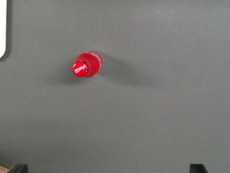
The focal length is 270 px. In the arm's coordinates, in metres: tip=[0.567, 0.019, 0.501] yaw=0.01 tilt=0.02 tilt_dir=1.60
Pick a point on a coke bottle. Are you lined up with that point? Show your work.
Coke bottle: pixel (86, 66)
Spot straight below the gripper: (120, 75)
Gap right in the picture ≈ -0.056 m
Gap up in the picture ≈ 0.035 m
Picture right, in the arm's axes = (cos(yaw), sin(yaw)) = (cos(0.01), sin(0.01)) = (1.000, 0.010)
Picture up, in the arm's axes = (-sin(yaw), cos(yaw)) = (-0.010, 1.000)
Move = gap right · picture right + gap up · picture up = -0.056 · (1.000, 0.010) + 0.035 · (-0.010, 1.000) = (-0.056, 0.034) m
New position = tip + move = (0.567, 0.019) + (-0.056, 0.034) = (0.511, 0.053) m
Length of the move = √((-0.056)² + 0.034²) = 0.066 m
Lined up (within 0.02 m)? 0.066 ≥ 0.02, so no
